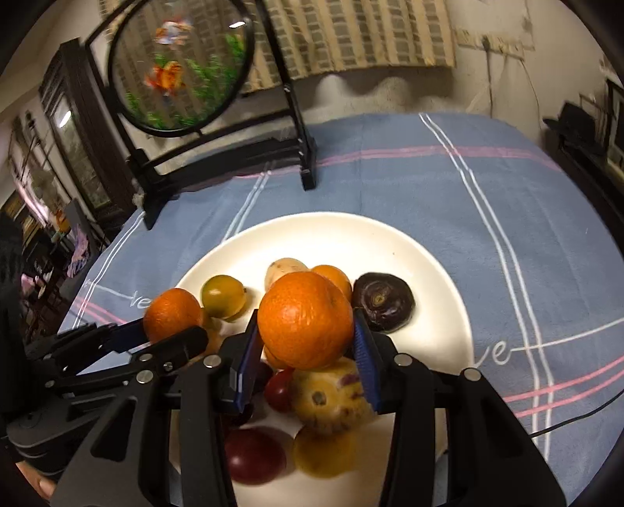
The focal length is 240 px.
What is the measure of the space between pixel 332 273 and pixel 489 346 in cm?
13.3

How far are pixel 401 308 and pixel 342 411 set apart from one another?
0.273ft

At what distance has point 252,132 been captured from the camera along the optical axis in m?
0.976

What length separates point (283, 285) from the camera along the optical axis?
10.2 cm

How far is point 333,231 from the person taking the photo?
0.219 m

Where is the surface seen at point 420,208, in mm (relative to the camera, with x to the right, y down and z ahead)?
(119, -49, 234)

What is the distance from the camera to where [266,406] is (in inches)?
5.77

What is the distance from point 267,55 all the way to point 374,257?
2.626 feet

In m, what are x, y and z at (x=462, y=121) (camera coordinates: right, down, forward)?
(0.297, -0.257, 0.340)

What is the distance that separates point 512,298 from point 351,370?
15.0 centimetres

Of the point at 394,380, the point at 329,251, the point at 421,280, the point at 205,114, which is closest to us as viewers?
the point at 394,380

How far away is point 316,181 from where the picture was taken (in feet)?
1.100

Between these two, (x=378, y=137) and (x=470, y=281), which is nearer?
(x=470, y=281)

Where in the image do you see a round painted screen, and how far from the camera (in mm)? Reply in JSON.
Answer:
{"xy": [181, 66], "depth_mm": 251}

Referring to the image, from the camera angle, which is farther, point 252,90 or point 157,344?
point 252,90

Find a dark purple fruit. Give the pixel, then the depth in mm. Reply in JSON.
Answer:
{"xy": [384, 302], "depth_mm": 156}

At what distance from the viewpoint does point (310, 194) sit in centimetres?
32.2

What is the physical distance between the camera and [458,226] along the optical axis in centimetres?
20.4

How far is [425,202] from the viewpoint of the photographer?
9.34 inches
